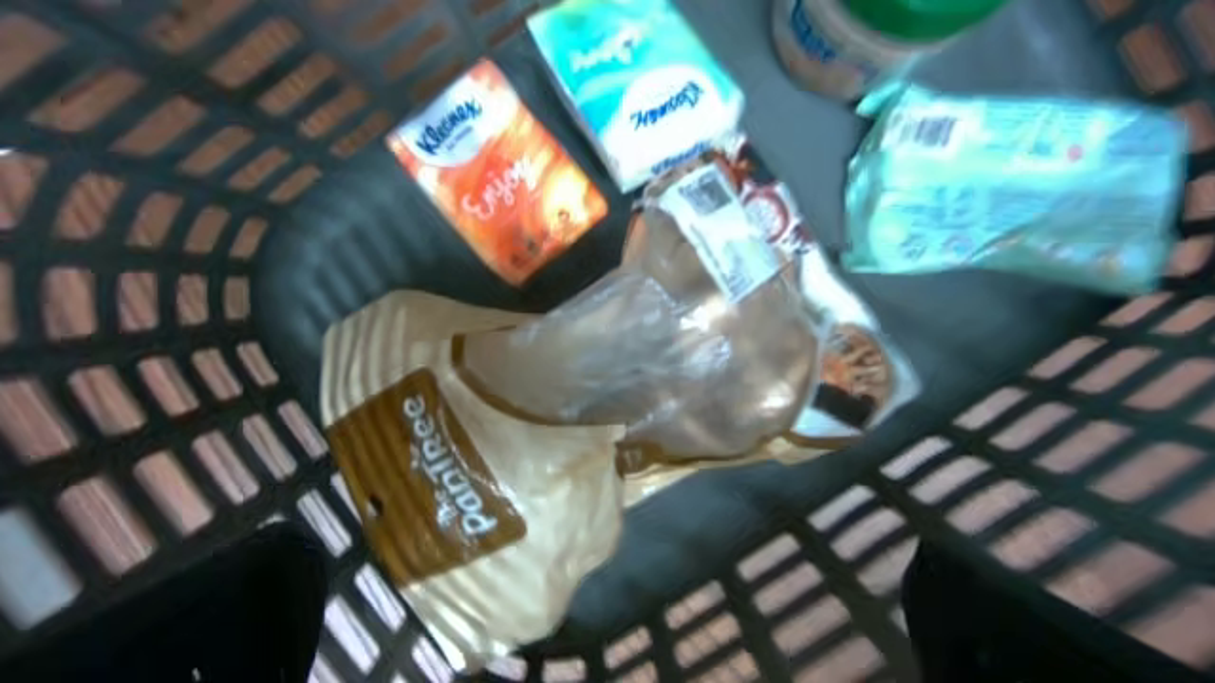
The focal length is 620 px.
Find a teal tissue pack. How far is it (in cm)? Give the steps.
Position in the image: (636, 86)
Opposite edges: (572, 113), (694, 33)
Apparent span = √((694 − 572)² + (113 − 33)²) = 146 px
Actual span ≈ 5.6 cm
Distance from the camera = focal length × actual span / apparent span = 620 × 5.6 / 146 = 23.8 cm
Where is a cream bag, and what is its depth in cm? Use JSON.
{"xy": [496, 503], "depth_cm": 21.2}
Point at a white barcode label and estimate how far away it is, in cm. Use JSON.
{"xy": [722, 215], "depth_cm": 23.0}
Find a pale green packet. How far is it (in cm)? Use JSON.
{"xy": [1014, 181], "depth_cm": 24.1}
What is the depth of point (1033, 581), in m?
0.171
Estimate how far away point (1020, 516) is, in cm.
19.3
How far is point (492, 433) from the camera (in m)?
0.211
